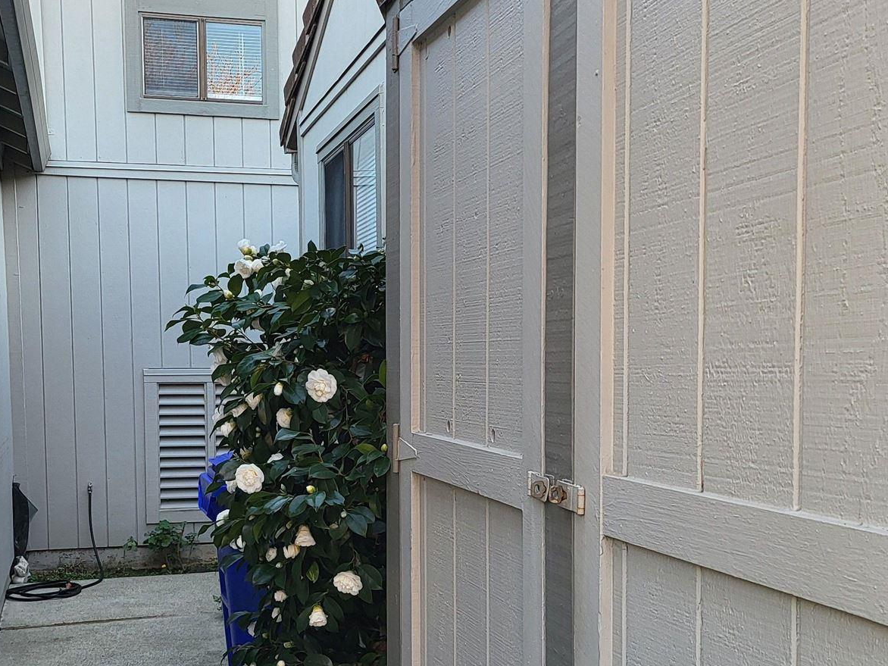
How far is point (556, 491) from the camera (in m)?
1.84
